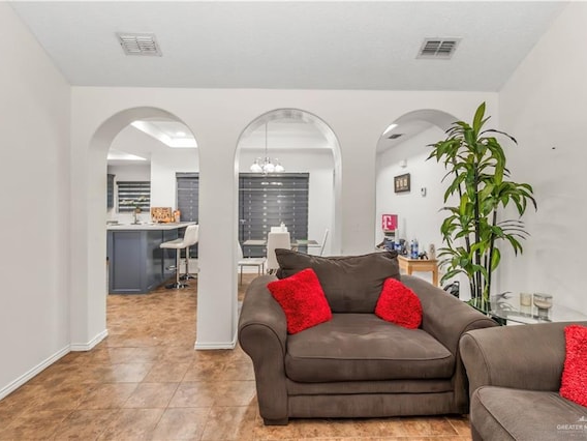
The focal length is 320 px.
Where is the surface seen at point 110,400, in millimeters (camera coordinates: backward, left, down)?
(-2098, 1218, 1189)

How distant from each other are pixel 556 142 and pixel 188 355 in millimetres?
3362

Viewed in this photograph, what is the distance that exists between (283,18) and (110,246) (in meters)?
3.95

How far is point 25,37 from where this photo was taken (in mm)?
2262

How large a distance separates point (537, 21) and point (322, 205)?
455 cm

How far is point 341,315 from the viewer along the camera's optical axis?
2483 mm

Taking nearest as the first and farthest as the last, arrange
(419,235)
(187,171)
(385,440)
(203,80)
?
(385,440)
(203,80)
(419,235)
(187,171)

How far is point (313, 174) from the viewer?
659 centimetres

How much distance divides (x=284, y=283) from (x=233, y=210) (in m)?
1.02

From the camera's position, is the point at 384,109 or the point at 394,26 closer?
the point at 394,26

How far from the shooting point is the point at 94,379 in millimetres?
2358

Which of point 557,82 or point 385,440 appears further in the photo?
point 557,82

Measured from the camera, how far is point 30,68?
2.33 m

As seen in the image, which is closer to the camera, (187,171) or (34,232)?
(34,232)

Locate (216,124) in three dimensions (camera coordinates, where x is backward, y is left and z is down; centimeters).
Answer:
(-294, 71, -88)

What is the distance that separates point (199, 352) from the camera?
285cm

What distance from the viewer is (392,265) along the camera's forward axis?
263 centimetres

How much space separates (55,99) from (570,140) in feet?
13.0

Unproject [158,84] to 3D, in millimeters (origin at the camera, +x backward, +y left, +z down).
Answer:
(-2844, 1210, -1218)

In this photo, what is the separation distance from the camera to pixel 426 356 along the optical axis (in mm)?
1879

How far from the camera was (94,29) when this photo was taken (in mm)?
2325

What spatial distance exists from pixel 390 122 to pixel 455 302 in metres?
1.71

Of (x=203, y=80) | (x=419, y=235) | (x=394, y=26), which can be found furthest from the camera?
(x=419, y=235)
